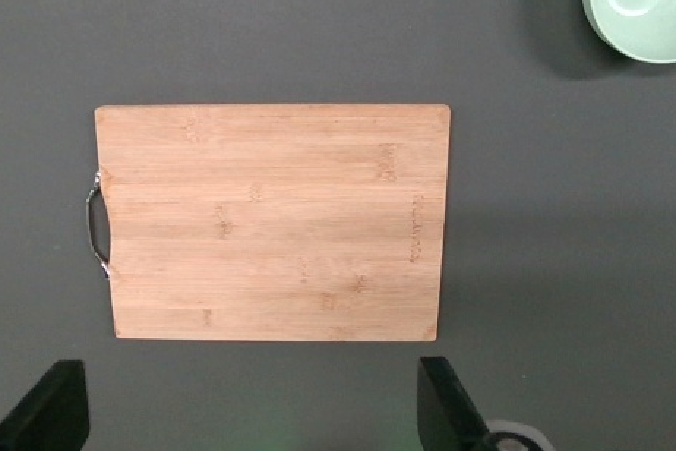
Distance from the jaw tips to the wooden cutting board at (267, 221) along the approach axis in cm? Answer: 38.8 cm
